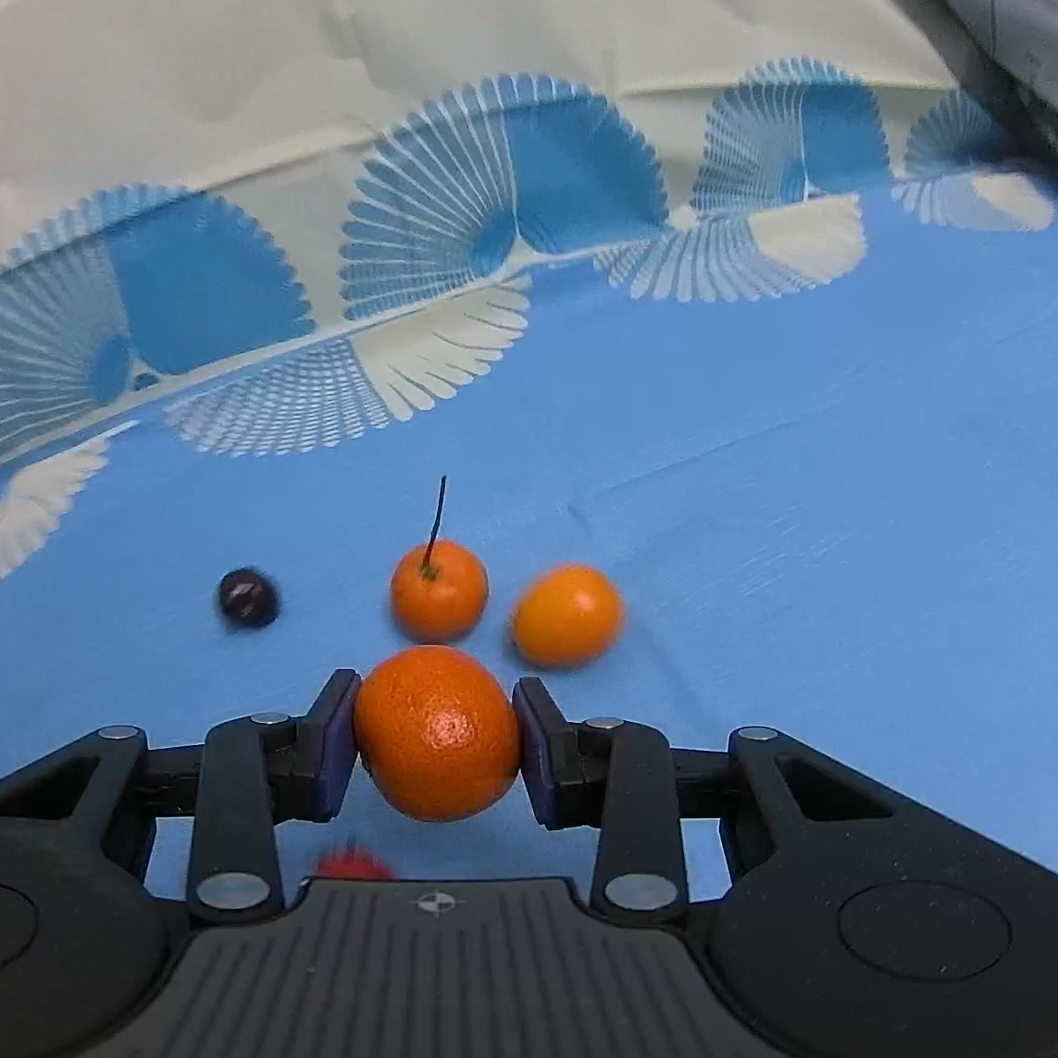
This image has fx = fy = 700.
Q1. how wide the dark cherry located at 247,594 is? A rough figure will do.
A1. Just about 3 cm.

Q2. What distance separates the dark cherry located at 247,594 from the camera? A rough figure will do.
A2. 28 cm or so.

